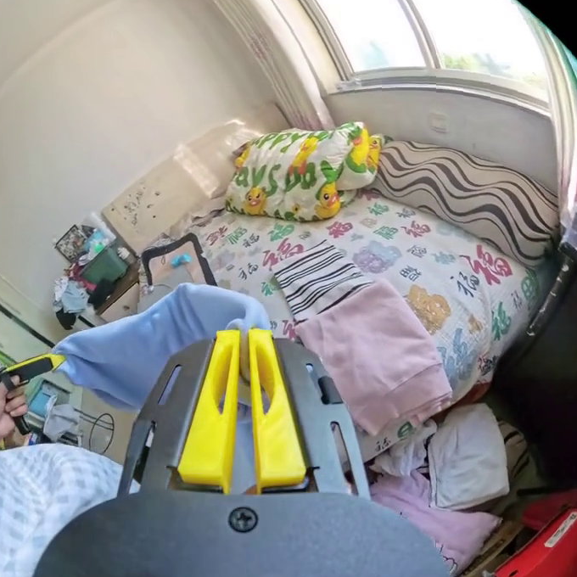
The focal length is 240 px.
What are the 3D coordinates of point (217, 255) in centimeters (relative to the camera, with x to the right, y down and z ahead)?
(-51.7, -25.4, 173.7)

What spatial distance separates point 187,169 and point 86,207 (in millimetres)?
1247

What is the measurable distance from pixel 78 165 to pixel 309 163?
2.46 m

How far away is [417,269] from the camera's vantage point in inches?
38.34

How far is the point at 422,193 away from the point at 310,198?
639 millimetres

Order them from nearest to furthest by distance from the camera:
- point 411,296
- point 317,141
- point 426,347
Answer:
point 426,347
point 411,296
point 317,141

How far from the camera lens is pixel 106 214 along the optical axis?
7.202 feet

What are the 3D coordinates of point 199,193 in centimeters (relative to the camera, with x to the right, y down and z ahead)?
(-95.6, -111.8, 253.5)

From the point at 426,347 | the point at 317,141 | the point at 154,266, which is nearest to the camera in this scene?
the point at 426,347

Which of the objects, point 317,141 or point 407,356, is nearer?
point 407,356

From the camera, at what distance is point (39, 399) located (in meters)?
1.54

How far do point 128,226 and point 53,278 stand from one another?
4.260ft

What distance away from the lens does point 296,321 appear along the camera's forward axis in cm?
100.2

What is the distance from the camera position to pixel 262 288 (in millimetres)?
1249

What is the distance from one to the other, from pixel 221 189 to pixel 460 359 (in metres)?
2.63

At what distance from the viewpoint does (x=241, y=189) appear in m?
1.87

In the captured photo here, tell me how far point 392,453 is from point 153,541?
90.8 centimetres

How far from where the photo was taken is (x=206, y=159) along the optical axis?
242.6 centimetres

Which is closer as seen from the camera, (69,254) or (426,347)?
(426,347)

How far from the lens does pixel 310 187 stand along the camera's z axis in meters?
1.42

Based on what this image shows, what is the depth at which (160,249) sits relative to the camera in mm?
2064

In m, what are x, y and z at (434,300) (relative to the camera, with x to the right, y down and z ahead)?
(0.560, 0.024, 0.841)

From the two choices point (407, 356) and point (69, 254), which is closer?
point (407, 356)
